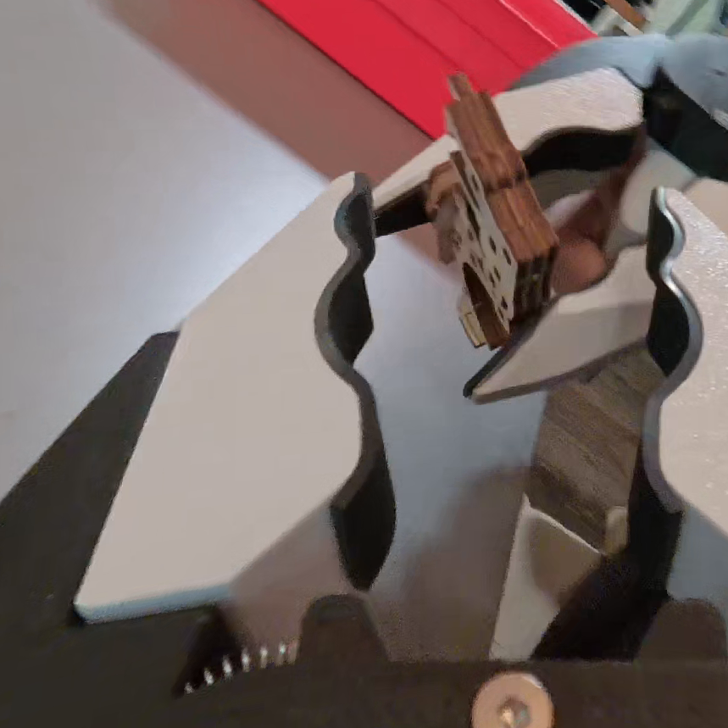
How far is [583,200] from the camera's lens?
0.227 meters

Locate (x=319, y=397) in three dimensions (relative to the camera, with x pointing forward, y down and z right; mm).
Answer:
(87, 3, -4)

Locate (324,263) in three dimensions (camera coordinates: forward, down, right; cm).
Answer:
(10.9, -1.7, -0.5)

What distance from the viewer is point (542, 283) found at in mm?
127

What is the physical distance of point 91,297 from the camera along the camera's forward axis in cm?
22.5

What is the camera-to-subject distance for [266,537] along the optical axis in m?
0.074

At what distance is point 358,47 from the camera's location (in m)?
0.430

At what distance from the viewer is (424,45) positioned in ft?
1.341

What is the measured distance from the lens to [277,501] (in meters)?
0.077

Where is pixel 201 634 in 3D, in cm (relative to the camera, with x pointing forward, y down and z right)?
(6.8, 2.2, -1.2)

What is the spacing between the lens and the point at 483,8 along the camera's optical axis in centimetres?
37.7

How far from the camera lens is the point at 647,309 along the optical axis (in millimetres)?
146
